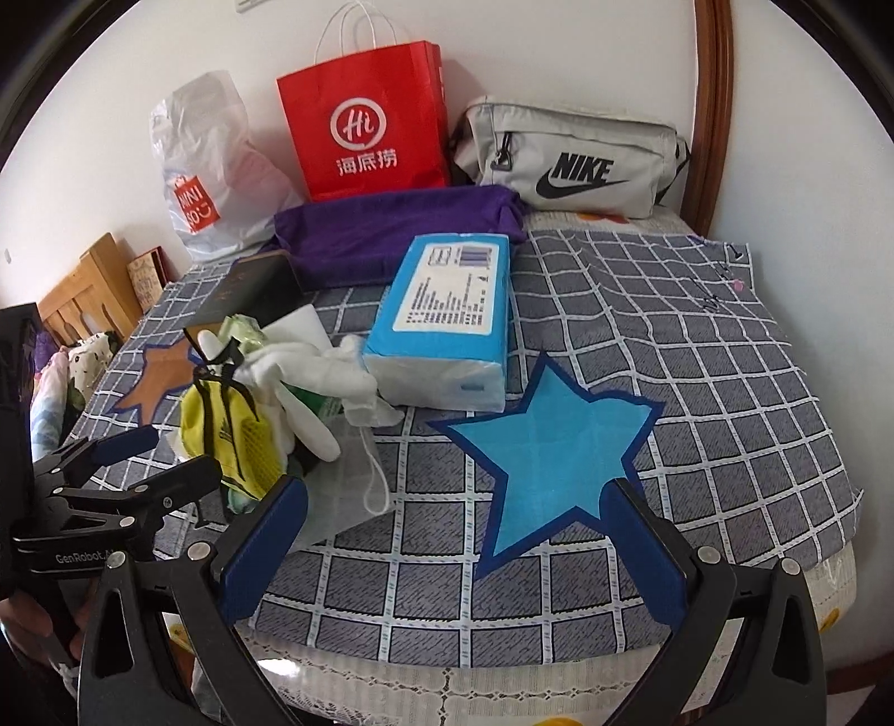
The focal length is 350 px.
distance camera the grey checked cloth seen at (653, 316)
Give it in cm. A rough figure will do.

28 centimeters

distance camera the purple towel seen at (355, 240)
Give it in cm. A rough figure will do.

41 centimeters

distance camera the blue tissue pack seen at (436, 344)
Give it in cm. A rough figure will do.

21 centimeters

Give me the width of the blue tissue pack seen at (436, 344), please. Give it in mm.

88 millimeters

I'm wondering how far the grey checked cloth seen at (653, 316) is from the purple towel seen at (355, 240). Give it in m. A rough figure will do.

0.37 meters

